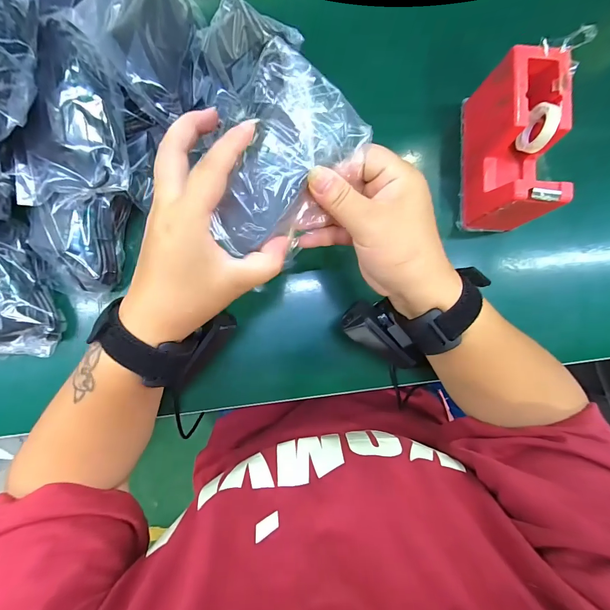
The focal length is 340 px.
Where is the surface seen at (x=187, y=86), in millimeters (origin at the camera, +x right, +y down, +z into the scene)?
(-99, -184, 283)

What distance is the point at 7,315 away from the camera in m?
0.269

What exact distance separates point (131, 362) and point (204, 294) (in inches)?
2.61

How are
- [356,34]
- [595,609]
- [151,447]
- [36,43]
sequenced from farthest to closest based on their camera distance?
1. [151,447]
2. [356,34]
3. [36,43]
4. [595,609]

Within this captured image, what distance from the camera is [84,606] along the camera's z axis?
7.08 inches

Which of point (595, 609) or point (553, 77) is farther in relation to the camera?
point (553, 77)

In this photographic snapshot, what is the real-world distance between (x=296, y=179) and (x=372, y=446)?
203 millimetres

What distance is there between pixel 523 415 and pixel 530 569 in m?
0.111

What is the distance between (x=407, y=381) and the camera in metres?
0.312

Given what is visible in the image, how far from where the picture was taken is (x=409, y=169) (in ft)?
0.683

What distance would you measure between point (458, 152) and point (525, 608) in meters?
0.349

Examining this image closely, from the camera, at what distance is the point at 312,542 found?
0.206 meters

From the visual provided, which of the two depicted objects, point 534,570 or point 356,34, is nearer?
point 534,570

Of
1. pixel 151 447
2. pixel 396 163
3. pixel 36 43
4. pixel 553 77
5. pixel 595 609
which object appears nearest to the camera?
pixel 595 609

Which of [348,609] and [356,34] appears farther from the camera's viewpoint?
[356,34]

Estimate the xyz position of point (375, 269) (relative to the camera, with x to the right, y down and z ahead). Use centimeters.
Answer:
(4.6, -2.3, 22.0)

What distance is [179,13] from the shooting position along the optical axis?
0.275 meters

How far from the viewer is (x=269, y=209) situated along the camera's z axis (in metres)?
0.212

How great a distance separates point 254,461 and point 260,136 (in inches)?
9.42

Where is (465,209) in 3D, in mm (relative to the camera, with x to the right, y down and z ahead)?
(156, -92, 326)

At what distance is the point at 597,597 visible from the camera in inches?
5.71

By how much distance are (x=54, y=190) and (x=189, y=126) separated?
5.80 inches

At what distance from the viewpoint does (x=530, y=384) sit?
0.249 metres
